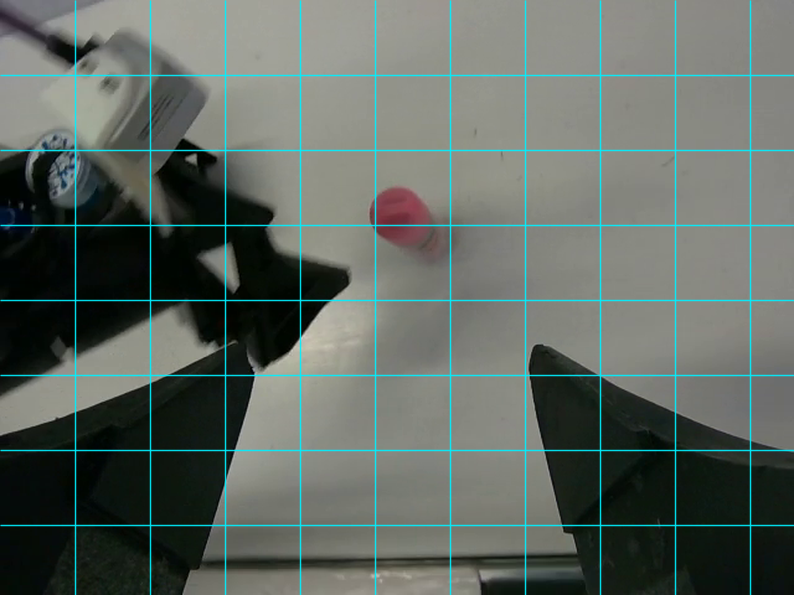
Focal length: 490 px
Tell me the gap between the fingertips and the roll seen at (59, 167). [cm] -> 41 cm
